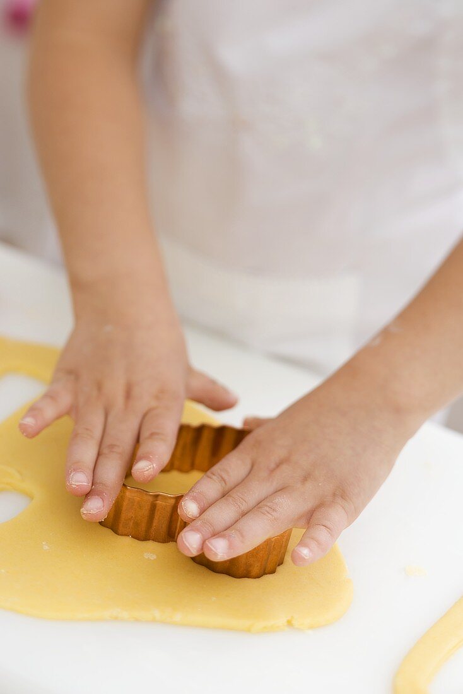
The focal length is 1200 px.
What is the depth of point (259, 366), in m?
0.678
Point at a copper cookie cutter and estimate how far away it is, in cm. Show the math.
Position in the image: (166, 515)
Edge pixels: (123, 485), (277, 567)
Apparent size = sqrt((277 - 123)^2 + (567 - 485)^2) = 174 px
Actual size ≈ 7.6 cm
Depth = focal length * actual size / apparent size = 1200 * 7.6 / 174 = 52.4 cm
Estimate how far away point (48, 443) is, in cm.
57.7
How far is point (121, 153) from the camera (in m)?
0.671
